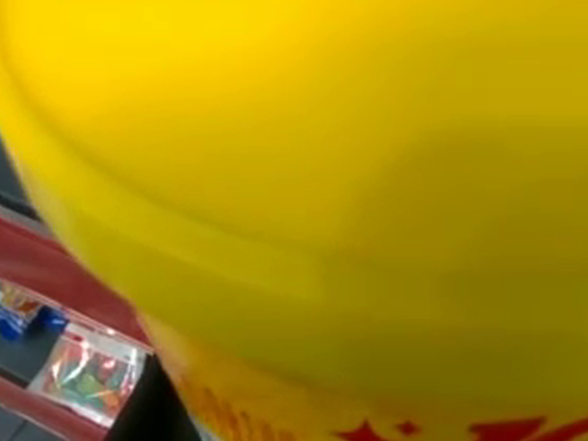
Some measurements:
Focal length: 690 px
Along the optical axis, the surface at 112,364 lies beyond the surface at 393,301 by 68.5 cm.
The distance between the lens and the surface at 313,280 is 4.2 cm.
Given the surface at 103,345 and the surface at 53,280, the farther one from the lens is the surface at 103,345.
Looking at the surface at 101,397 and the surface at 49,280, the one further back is the surface at 101,397.
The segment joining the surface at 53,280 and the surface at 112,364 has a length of 40.2 cm.
